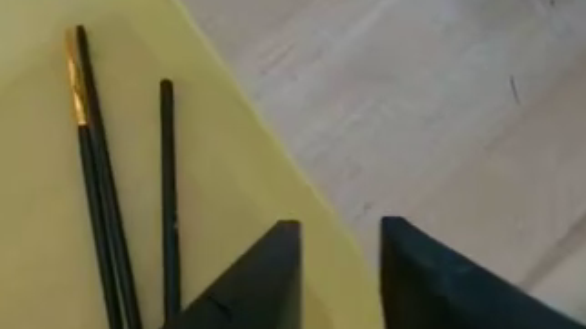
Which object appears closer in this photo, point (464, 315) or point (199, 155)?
point (464, 315)

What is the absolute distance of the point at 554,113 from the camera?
258mm

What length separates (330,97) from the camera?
0.25 m

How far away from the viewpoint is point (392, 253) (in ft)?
0.31

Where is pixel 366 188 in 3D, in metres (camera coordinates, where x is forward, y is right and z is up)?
(0.240, 0.030, -0.009)

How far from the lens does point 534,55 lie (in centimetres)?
26.3

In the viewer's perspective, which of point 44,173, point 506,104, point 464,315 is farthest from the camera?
point 506,104

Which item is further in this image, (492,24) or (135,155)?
(492,24)

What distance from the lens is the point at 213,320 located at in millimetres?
68

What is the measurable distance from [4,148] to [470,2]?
0.21 meters

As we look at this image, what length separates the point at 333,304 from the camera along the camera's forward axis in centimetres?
22.8

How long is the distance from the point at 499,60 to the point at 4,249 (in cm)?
21.7

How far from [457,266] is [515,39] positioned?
207 millimetres

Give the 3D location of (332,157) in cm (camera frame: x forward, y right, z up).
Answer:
(24.1, 1.6, 0.3)

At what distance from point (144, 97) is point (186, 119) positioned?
19 millimetres

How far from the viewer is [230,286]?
0.08m

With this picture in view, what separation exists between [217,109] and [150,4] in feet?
0.18

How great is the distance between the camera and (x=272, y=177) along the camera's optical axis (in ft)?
0.78

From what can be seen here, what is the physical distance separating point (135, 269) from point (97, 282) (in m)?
0.01

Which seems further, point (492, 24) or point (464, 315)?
point (492, 24)

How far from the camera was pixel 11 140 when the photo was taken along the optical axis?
22.5 centimetres

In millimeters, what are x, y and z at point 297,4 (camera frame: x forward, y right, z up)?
(254, 2, 70)

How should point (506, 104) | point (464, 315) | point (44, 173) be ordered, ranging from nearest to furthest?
point (464, 315) < point (44, 173) < point (506, 104)
